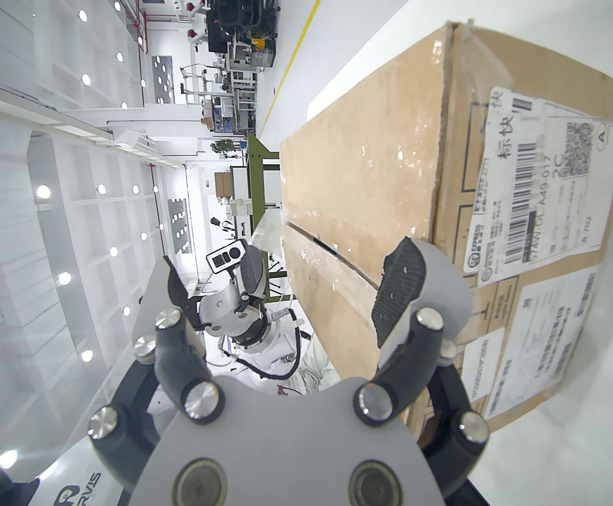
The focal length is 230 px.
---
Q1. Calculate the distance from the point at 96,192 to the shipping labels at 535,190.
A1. 620.1 centimetres

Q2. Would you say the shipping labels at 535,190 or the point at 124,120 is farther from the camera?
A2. the point at 124,120

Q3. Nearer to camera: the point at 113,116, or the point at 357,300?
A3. the point at 357,300

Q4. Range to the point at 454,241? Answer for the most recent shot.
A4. 9.1 centimetres

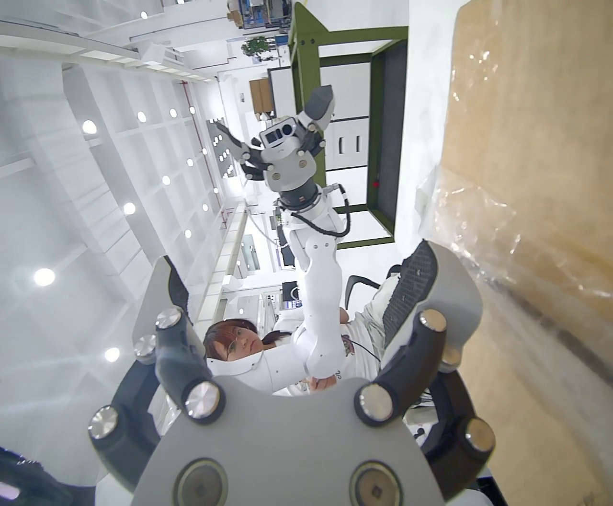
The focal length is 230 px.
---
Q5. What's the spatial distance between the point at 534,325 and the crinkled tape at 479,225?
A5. 4.7 centimetres

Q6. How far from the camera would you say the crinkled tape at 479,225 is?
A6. 10.4 centimetres

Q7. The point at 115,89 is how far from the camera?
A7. 400.1 centimetres

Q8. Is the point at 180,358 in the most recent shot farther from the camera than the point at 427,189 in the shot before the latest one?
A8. no

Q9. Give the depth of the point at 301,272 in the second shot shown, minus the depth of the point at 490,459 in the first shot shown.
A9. 20.2 centimetres

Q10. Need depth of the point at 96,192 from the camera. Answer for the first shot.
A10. 446.9 centimetres

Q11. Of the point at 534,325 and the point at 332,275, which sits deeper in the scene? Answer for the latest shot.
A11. the point at 332,275

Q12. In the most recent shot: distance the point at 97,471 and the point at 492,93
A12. 489.9 centimetres

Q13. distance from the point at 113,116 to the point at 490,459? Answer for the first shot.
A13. 666.0 centimetres

